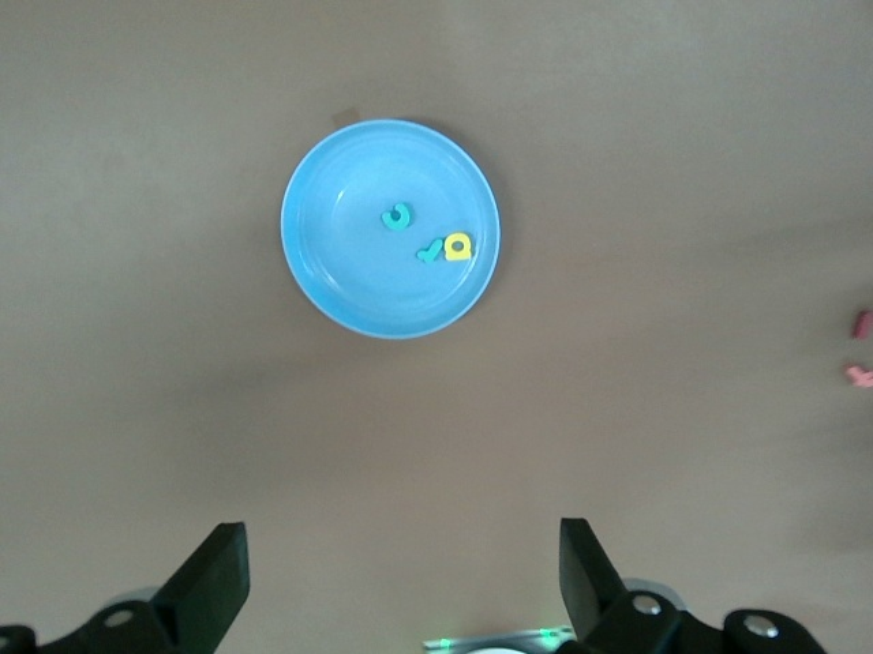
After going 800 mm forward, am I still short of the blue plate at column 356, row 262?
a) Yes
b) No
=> b)
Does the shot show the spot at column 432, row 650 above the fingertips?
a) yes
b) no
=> b)
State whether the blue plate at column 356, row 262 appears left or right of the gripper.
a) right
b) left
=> b)
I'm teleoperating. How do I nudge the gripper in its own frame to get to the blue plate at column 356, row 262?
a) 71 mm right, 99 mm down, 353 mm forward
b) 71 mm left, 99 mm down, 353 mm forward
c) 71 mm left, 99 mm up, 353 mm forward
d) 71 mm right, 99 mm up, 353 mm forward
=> c)
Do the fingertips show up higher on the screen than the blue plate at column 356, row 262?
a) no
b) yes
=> a)
